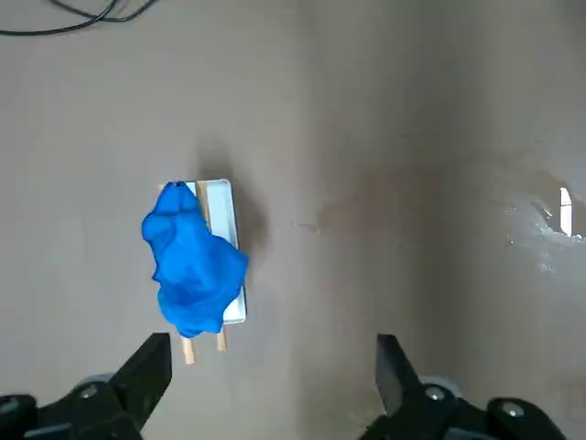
Q1. Does the end effector need a leftward or rightward shift to align with the blue rag seen at column 200, row 270?
A1. Easy: left.

Q2. Estimate how much forward motion is left before the fingertips come level with the blue rag seen at column 200, row 270.
A2. The blue rag seen at column 200, row 270 is 10.7 in ahead.

